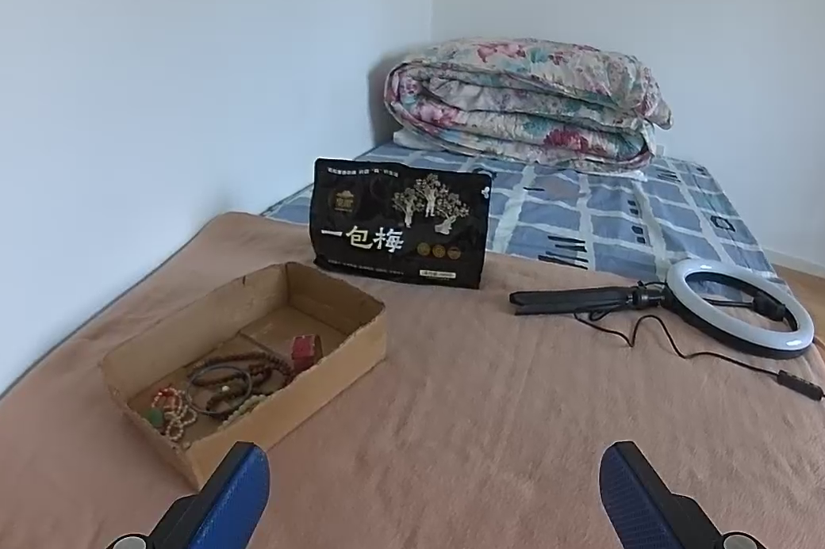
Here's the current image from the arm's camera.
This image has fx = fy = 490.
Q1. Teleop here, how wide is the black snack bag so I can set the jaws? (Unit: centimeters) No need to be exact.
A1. ~15 centimetres

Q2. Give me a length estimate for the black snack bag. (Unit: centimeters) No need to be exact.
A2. ~23 centimetres

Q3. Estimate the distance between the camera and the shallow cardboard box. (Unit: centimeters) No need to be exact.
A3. ~57 centimetres

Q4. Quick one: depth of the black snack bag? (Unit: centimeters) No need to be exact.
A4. ~62 centimetres

